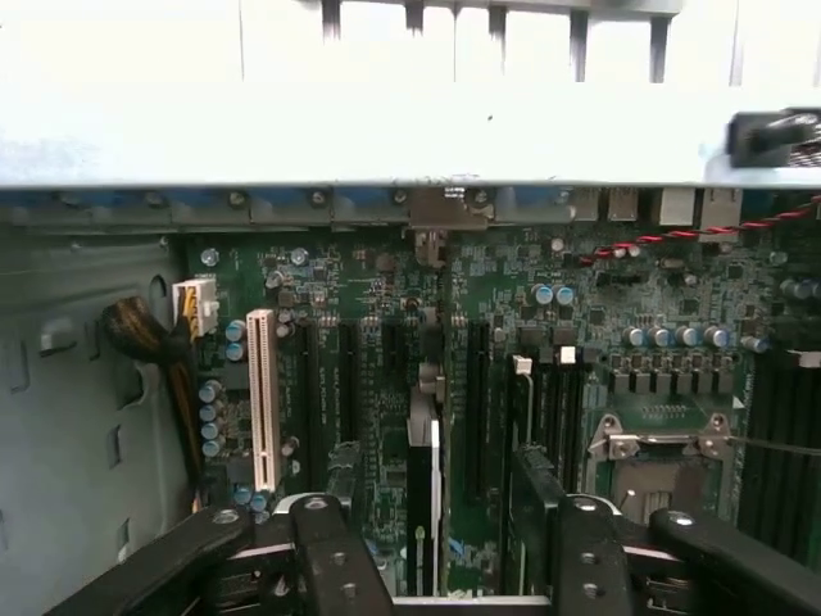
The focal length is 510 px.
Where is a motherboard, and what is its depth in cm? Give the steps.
Location: (599, 340)
Edges: (200, 432), (756, 367)
Span in the image = √((756 - 200)² + (432 - 367)²) = 560 px
True span ≈ 27.4 cm
Depth = focal length × true span / span in the image = 510 × 27.4 / 560 = 25.0 cm
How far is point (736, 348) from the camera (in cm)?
24.8
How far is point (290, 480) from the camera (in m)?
0.25
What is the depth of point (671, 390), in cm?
24.7
